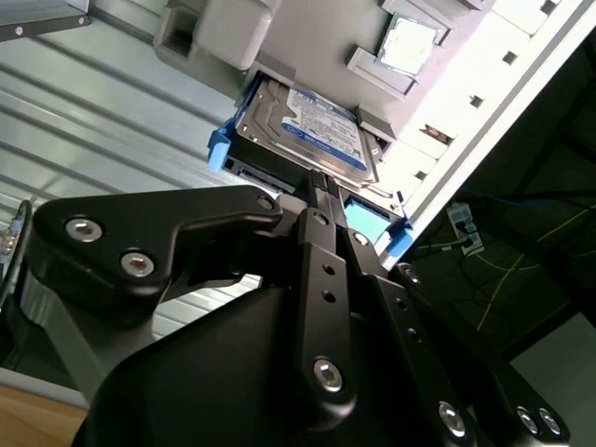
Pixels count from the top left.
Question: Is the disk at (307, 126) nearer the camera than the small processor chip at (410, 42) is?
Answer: yes

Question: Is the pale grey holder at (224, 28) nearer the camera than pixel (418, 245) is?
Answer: yes

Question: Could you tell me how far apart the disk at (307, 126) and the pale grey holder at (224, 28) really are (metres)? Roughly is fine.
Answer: 0.08 metres

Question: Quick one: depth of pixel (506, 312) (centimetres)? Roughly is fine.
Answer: 154 centimetres

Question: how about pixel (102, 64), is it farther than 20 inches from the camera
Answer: no

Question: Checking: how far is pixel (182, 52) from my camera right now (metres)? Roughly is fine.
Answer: 0.27 metres

